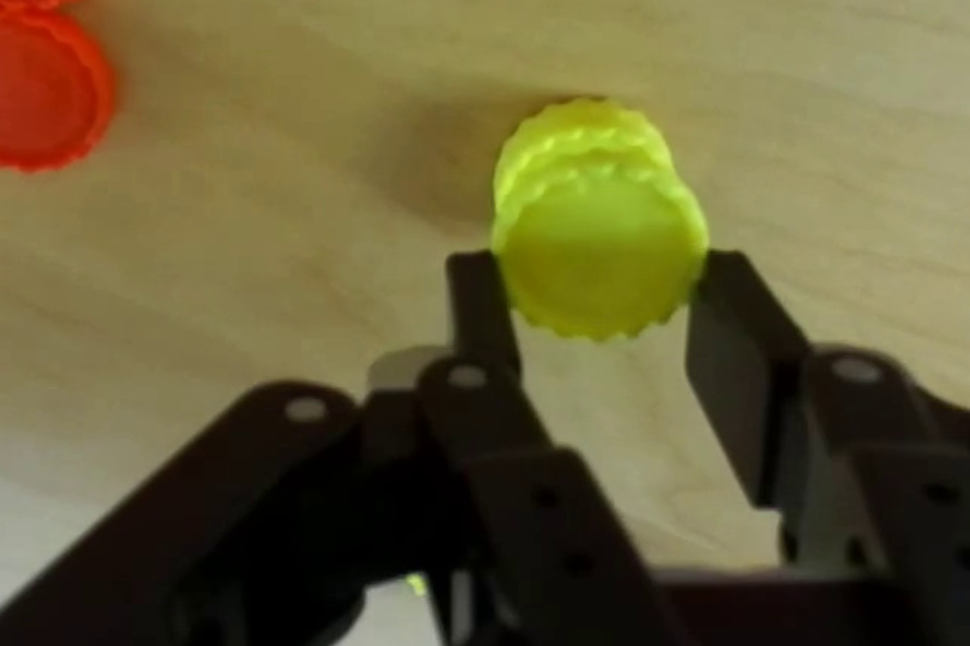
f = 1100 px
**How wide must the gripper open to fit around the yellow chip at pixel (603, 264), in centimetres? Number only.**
2.9

